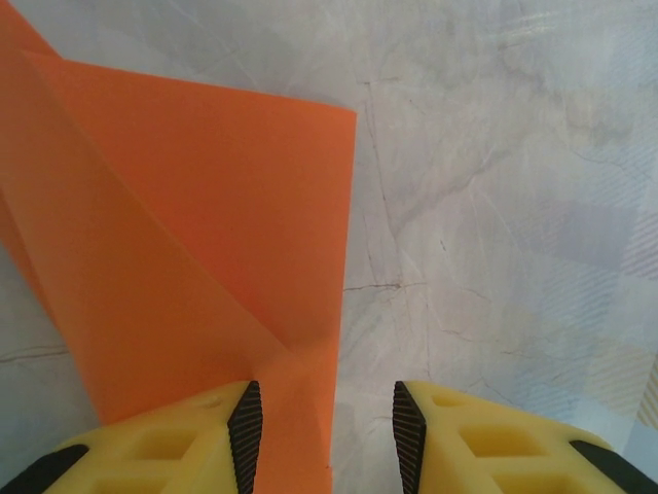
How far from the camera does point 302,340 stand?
0.102 m

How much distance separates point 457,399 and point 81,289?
7.1 centimetres

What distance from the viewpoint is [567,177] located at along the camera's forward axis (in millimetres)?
185

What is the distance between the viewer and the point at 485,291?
159mm

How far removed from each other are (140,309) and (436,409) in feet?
0.188

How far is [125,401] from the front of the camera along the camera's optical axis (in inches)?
3.01

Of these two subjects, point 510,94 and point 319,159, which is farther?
point 510,94

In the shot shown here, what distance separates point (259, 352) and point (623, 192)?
0.256 metres

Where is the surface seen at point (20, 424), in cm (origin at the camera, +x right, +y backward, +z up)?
(-5.0, -6.7, -2.9)

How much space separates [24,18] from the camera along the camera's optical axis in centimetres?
5.6

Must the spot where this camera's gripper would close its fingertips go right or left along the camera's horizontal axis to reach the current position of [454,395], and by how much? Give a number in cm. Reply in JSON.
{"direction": "right", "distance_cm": 2.5}

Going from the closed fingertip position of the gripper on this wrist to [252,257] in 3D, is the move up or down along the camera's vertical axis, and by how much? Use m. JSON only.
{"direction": "up", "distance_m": 0.033}

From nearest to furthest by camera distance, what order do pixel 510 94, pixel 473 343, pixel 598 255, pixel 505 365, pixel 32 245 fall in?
pixel 32 245 → pixel 510 94 → pixel 473 343 → pixel 505 365 → pixel 598 255

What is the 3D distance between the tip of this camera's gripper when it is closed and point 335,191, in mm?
49

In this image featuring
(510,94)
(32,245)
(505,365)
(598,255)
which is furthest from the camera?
(598,255)

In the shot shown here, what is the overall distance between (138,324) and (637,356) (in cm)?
46.1

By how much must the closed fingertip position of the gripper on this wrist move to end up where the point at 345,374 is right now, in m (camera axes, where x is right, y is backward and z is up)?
(0.006, -0.023, -0.001)

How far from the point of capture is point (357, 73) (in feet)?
0.313

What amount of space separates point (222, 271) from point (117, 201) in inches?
0.96

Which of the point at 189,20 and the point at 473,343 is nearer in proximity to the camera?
the point at 189,20

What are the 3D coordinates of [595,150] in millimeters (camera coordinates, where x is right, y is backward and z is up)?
(138, -202, 49)

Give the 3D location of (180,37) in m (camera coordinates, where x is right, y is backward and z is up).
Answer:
(-0.025, -0.069, 0.036)

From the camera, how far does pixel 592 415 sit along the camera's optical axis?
1.038ft

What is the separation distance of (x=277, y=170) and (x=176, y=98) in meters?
0.024

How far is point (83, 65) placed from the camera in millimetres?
61

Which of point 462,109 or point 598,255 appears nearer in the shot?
point 462,109

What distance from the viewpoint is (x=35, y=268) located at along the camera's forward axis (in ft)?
0.207
